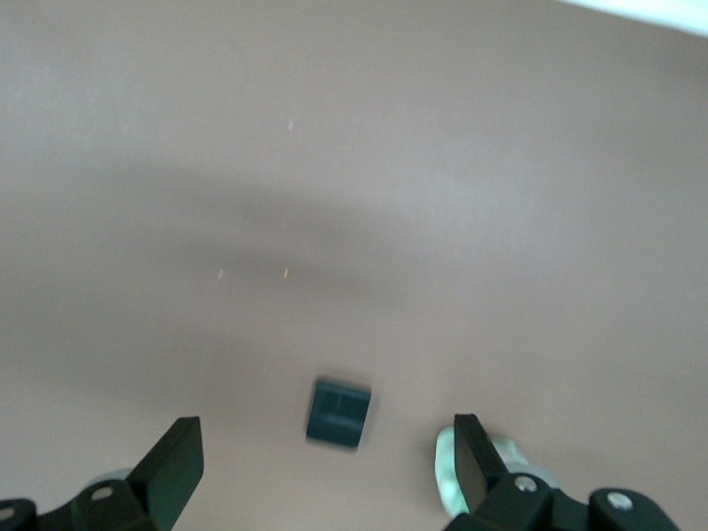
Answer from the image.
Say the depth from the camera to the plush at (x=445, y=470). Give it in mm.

It's 490 mm away.

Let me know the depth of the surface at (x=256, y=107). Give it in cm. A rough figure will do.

Roughly 50 cm.

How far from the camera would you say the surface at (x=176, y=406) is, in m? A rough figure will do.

Roughly 0.57 m from the viewpoint.

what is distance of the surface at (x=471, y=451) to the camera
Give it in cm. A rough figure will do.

About 12 cm from the camera.

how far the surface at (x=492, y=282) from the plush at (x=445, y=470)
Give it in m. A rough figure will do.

It's about 0.23 m.

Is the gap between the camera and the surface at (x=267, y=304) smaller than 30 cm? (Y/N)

N

